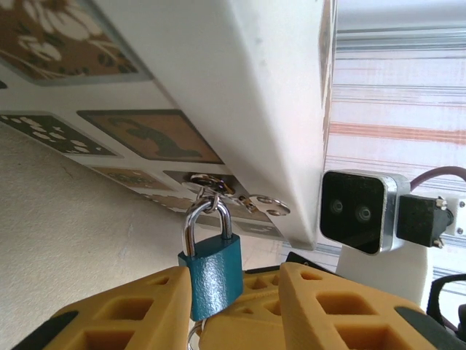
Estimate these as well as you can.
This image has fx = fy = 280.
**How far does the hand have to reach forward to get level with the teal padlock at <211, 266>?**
0.006 meters

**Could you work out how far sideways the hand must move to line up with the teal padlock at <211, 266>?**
left by 0.007 meters

